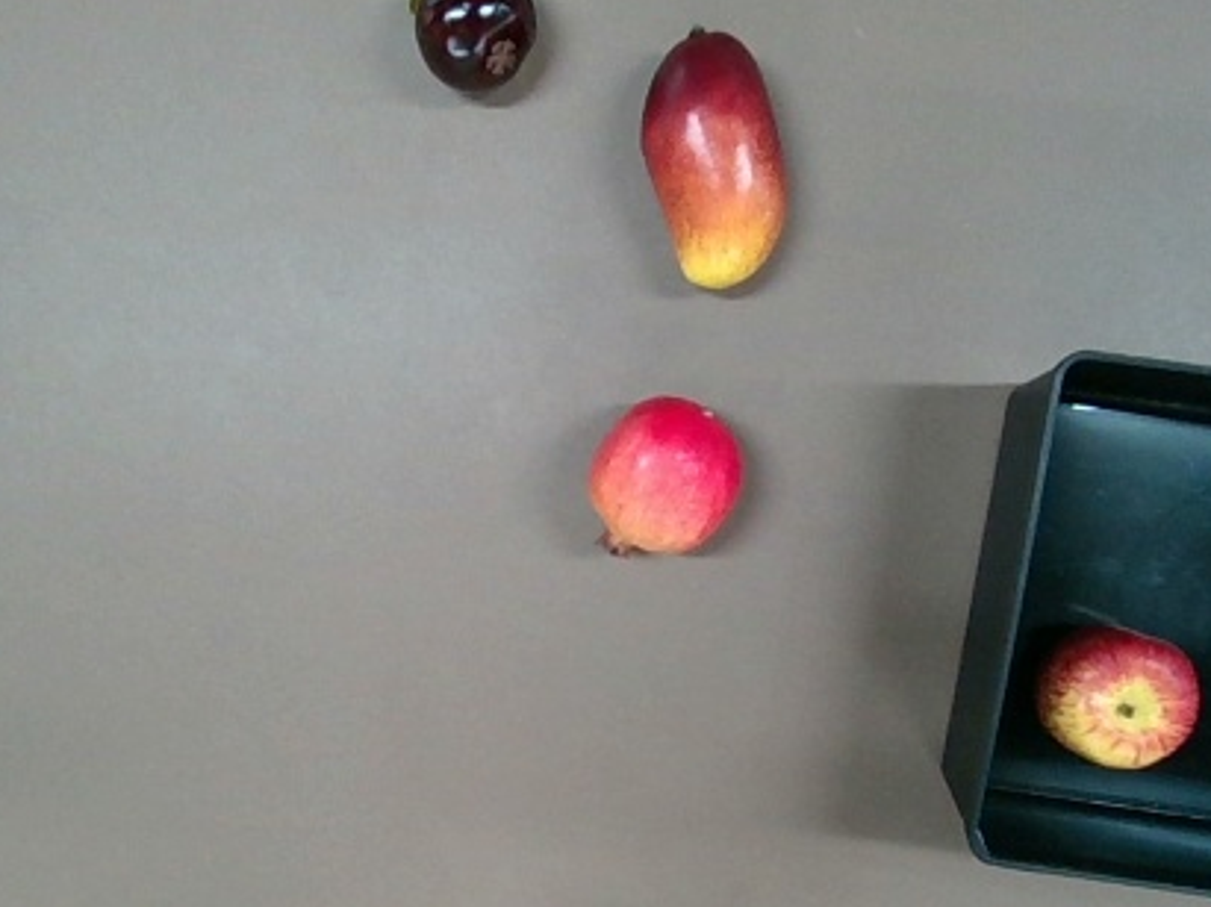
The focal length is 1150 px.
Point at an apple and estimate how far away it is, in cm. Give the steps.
Location: (1115, 693)
Endpoints: (1038, 676), (1197, 721)
Size in the image = sqrt((1197 - 1038)^2 + (721 - 676)^2) = 165 px
Physical size: about 7.8 cm
Depth = focal length * physical size / size in the image = 1150 * 7.8 / 165 = 54.4 cm
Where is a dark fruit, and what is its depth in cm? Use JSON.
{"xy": [478, 25], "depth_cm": 55.3}
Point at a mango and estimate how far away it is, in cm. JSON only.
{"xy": [714, 154], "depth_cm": 54.7}
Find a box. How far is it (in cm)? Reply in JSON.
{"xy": [991, 608], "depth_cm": 57.1}
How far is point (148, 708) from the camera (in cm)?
66.4
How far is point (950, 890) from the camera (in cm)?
64.8
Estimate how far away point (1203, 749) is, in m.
0.627
